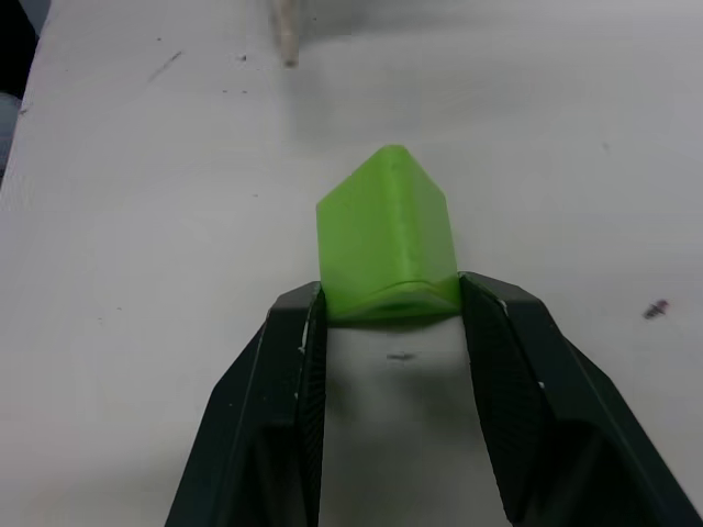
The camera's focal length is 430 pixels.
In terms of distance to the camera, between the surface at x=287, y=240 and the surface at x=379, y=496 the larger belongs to the surface at x=287, y=240.
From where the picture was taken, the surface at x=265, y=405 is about 2.4 inches away.
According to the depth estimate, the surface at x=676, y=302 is 3.9 inches from the camera.
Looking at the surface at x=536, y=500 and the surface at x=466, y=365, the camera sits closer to the surface at x=536, y=500.
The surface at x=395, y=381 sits 3.6 inches from the camera.
